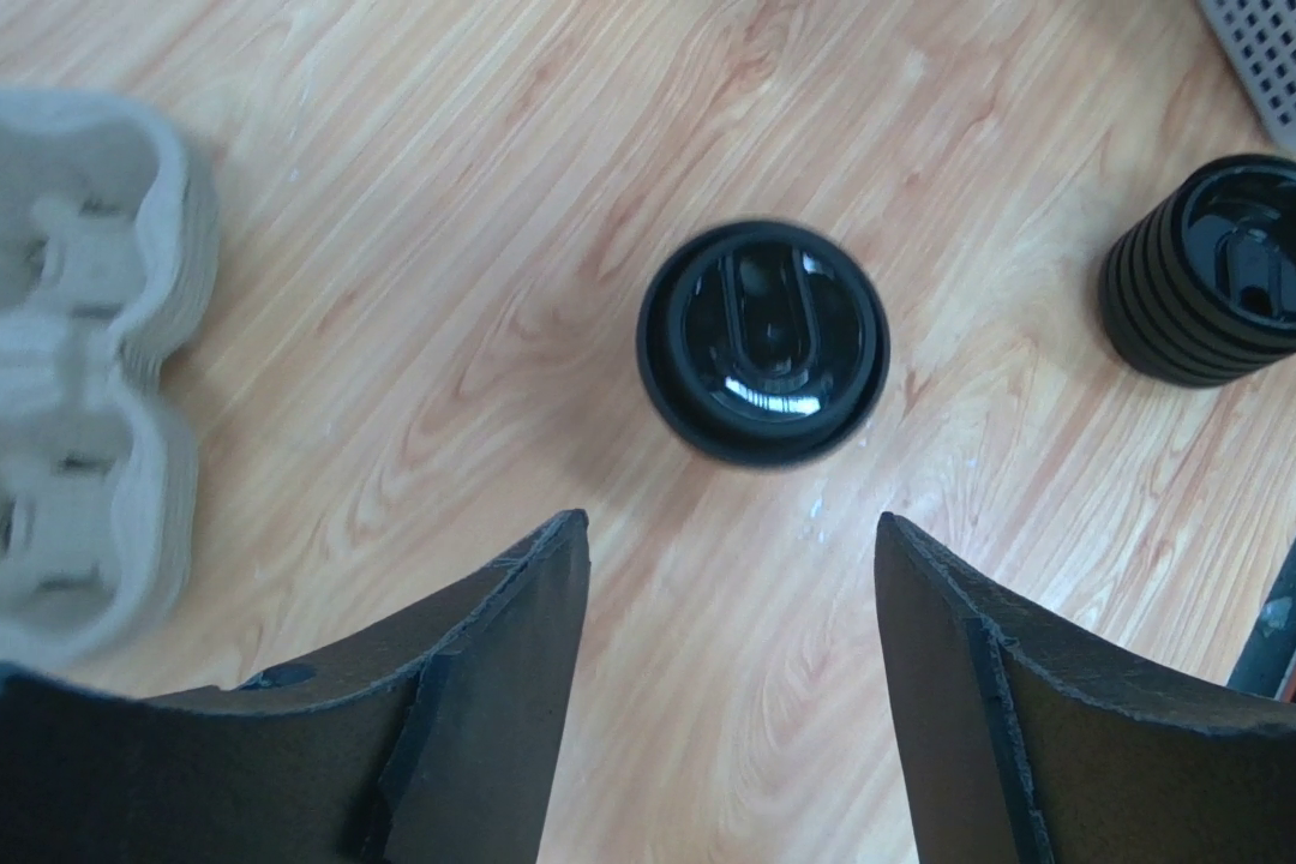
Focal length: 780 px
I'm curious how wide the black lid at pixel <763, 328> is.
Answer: about 8.7 cm
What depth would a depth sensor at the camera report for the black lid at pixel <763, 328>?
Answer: about 25.7 cm
